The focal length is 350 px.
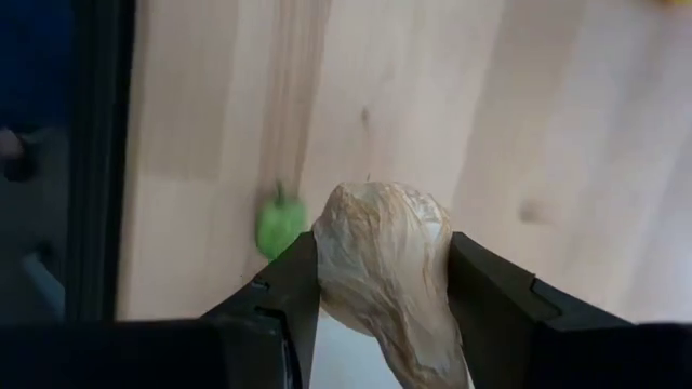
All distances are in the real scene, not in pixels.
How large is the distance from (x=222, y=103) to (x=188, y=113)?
19mm

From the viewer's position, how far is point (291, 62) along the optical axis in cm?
19.2

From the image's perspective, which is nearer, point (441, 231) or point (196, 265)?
point (441, 231)

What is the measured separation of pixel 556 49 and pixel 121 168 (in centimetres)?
26.1

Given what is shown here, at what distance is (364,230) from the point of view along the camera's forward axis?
0.095 meters

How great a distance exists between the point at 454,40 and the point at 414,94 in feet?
0.125

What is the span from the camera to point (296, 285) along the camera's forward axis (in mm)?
75

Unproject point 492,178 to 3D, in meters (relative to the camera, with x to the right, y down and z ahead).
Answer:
(0.092, -0.011, 0.220)

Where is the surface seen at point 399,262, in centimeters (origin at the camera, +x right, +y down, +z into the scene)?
(1.4, 1.8, 9.2)

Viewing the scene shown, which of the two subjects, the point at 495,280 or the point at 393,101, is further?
the point at 393,101

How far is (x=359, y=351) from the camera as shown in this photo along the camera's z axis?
0.227 metres

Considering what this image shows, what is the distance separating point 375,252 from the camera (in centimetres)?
9.3

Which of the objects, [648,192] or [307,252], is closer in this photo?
[307,252]

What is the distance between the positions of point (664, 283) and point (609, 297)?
0.044m

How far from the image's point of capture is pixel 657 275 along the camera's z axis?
251 mm

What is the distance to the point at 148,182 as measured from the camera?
19.4 cm

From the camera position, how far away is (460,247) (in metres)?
0.090

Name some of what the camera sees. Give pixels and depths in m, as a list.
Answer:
- pale garlic (385,269): 0.092 m
